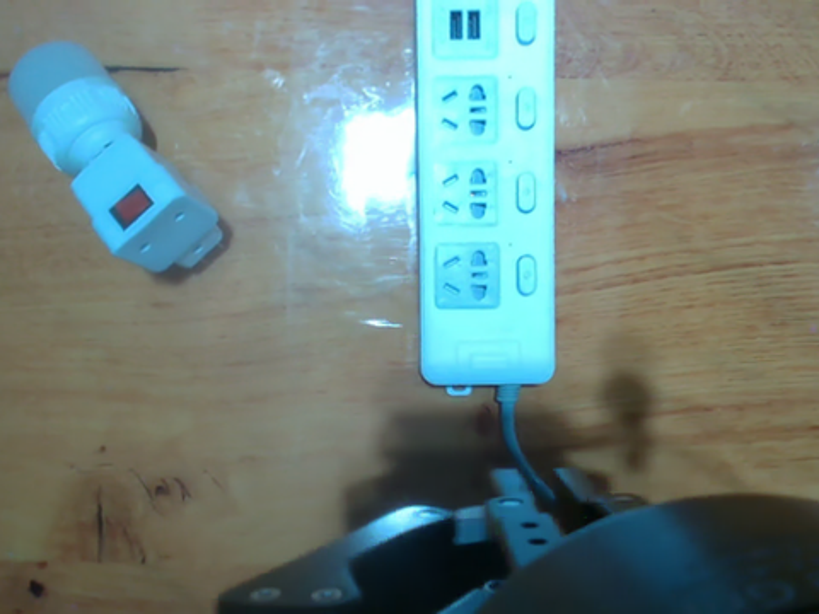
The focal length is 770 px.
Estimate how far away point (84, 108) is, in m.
0.366
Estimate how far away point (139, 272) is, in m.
0.425
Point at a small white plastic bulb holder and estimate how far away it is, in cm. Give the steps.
Position in the image: (154, 219)
Opposite edges: (73, 188), (140, 136)
Size in pixels = √((140 − 73)² + (188 − 136)²) = 85 px
Actual size ≈ 3.9 cm
Distance = focal length × actual size / size in pixels = 770 × 3.9 / 85 = 35.3 cm
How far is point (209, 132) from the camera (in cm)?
42.2
